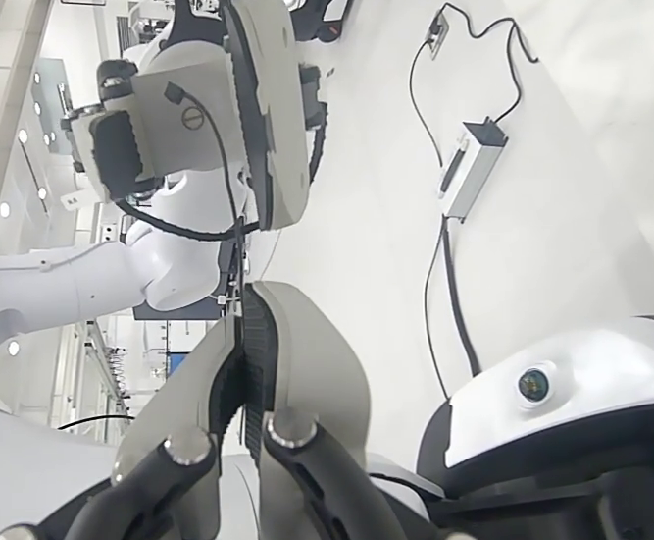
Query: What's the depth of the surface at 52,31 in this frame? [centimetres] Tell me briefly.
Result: Seen from the camera, the surface at 52,31 lies at a depth of 556.3 centimetres.
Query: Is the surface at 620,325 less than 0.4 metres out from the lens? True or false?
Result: false
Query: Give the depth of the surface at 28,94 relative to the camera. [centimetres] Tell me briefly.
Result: The distance from the camera to the surface at 28,94 is 537.3 centimetres.
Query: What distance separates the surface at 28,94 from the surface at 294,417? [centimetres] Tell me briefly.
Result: A string stretched from the surface at 28,94 to the surface at 294,417 would measure 683.8 centimetres.
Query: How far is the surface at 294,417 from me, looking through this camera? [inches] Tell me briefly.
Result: Measured from the camera, the surface at 294,417 is 3.4 inches away.
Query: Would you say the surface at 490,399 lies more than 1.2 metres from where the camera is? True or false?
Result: false
